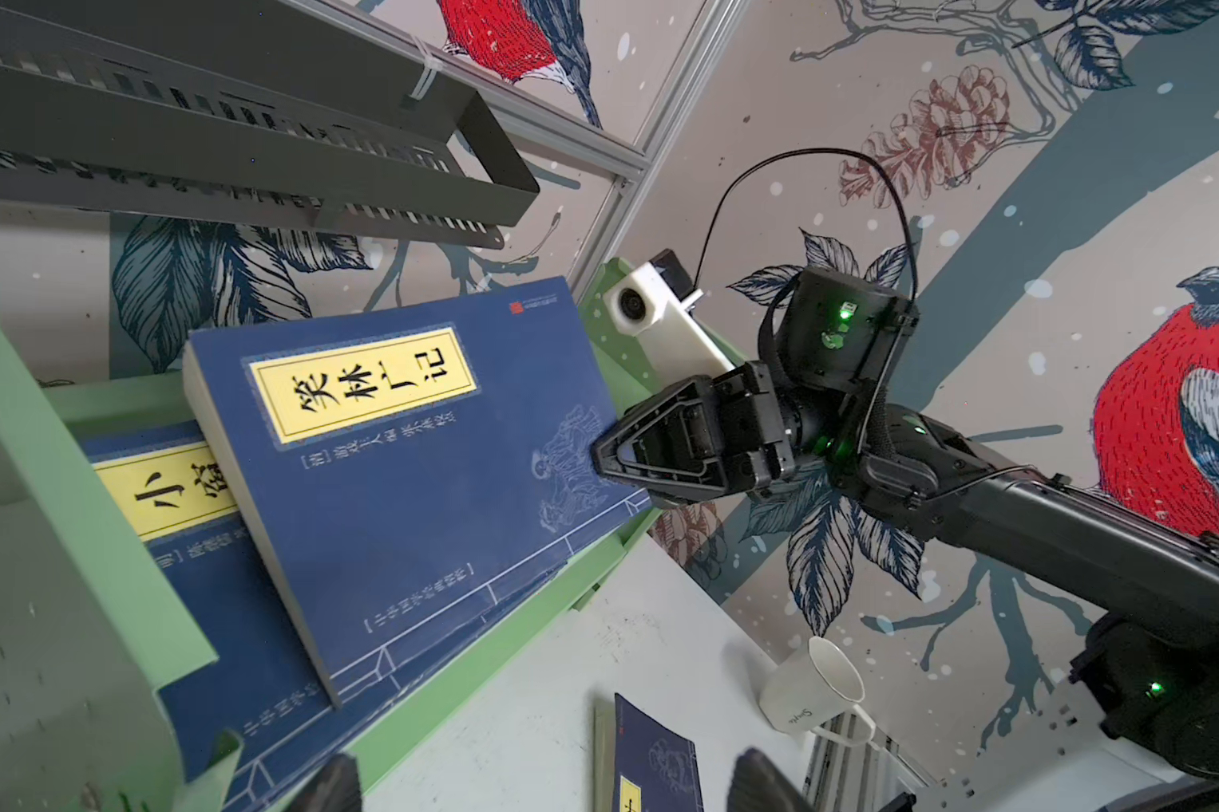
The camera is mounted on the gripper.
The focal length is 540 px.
Question: I'm curious, is the yellow label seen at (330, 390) narrower than 7 centimeters?
Answer: Yes

Question: In the photo, compared with the white mug, is the yellow label down or up?
Answer: Up

Question: What is the depth of the white mug relative to the top book, as seen from the camera: farther or closer?
Answer: Farther

Question: Which way must the white mug move to reach the yellow label, left or right?
Answer: Left

Question: in terms of distance from the camera, is the white mug farther or closer than the yellow label?
Answer: Farther

Question: Look at the white mug: is the top book to its left or its right in the photo?
Answer: Left

